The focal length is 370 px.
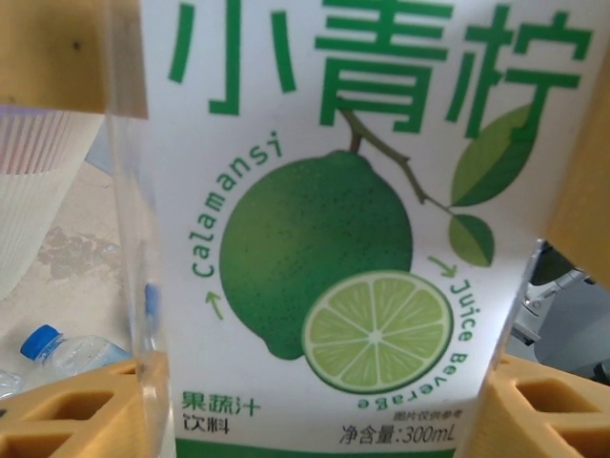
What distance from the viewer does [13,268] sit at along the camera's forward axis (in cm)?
37.4

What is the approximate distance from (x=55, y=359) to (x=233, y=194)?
40.3cm

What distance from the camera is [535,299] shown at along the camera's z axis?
4.018 feet

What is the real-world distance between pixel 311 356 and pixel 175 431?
1.11 inches

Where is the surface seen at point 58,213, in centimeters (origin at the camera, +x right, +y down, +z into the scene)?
(-34.7, -1.9, 52.6)

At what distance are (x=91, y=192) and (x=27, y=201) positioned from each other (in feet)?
0.999

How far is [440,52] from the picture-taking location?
0.142 feet

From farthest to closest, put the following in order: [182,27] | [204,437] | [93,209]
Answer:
[93,209] → [204,437] → [182,27]

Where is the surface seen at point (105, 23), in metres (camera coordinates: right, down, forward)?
(-0.026, -0.027, 0.049)

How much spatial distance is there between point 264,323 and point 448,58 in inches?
1.71

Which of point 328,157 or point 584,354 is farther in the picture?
point 584,354

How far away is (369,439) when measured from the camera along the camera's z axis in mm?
64

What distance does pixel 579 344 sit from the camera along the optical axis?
2.508m

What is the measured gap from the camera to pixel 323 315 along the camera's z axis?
0.184 ft

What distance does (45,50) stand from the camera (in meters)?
0.048

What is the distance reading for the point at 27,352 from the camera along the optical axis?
351mm

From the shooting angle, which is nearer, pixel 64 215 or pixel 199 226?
pixel 199 226

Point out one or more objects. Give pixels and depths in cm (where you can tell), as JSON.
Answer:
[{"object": "ribbed bin", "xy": [28, 211], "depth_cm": 32.0}, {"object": "beige table", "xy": [91, 252], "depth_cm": 51.0}, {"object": "white-green labelled bottle", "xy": [334, 239], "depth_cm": 5.2}, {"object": "blue-capped clear bottle", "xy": [57, 348]}]
